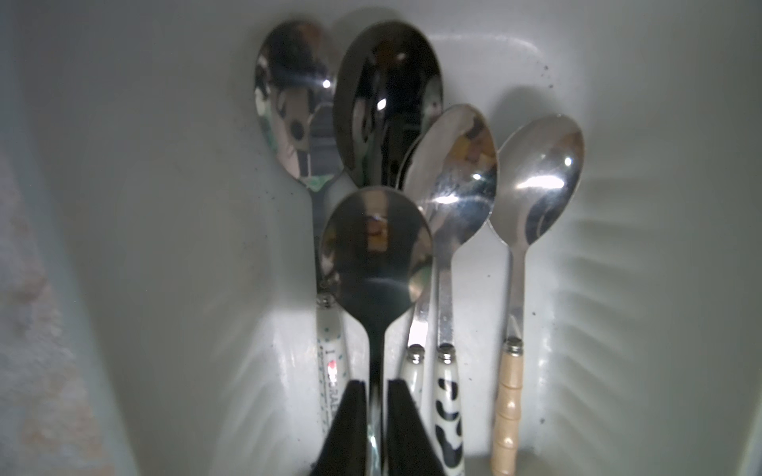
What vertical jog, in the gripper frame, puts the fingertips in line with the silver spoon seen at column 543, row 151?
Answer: 0.072 m up
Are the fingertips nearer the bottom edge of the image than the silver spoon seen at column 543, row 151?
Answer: yes
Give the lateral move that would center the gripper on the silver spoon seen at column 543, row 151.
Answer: 0.062 m right
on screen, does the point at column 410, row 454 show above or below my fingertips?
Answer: below
